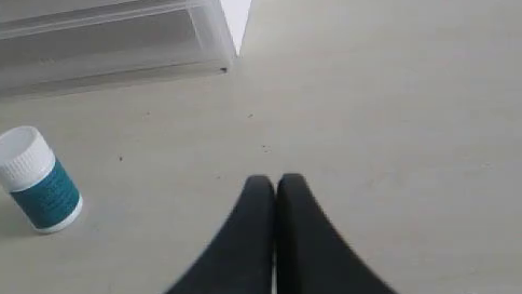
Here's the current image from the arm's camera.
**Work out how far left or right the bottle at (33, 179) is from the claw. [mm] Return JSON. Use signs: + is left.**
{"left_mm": 156}

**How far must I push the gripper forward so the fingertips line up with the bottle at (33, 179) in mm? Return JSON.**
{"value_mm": 200}

